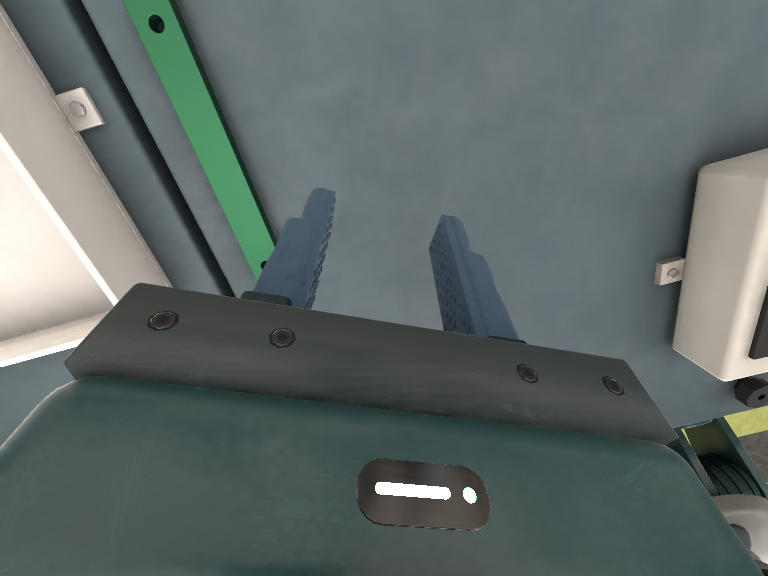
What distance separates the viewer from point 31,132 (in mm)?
205

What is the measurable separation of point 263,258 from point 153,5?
0.583ft

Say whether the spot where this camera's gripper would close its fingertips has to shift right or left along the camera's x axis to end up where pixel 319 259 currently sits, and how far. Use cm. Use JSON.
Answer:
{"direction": "left", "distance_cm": 2.2}

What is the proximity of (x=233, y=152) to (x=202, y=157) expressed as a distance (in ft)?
0.078

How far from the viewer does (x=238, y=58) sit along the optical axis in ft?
0.750

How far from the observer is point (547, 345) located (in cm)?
35.4

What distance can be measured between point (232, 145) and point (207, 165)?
0.082 ft

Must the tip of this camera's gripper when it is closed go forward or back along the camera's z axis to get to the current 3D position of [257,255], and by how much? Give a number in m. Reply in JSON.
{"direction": "forward", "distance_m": 0.128}

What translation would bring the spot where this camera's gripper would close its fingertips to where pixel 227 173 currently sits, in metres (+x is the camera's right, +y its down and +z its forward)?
(-0.123, -0.058, 0.099)

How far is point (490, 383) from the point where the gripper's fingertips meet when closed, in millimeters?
102

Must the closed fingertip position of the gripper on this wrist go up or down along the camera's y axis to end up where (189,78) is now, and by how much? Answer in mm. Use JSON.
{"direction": "up", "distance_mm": 115}

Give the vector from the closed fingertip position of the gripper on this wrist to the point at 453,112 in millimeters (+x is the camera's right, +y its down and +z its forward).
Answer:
(54, -108, 103)

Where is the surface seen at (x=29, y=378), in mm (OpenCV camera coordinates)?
(-364, 93, 327)

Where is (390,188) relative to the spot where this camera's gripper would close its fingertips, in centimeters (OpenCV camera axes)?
(0.5, -5.4, 12.3)

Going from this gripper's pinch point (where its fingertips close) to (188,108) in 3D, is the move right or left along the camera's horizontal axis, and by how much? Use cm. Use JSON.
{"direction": "left", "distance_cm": 14.1}

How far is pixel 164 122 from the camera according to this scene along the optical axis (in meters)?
0.242

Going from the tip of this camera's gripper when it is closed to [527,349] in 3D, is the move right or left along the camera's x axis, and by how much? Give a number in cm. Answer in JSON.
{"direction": "right", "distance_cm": 3.2}

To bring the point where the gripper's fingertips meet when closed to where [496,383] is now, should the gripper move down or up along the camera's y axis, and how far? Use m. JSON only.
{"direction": "down", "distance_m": 0.050}

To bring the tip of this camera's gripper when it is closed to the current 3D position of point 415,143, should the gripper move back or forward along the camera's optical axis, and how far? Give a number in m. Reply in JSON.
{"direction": "forward", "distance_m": 0.110}

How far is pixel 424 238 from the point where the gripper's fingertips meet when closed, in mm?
149
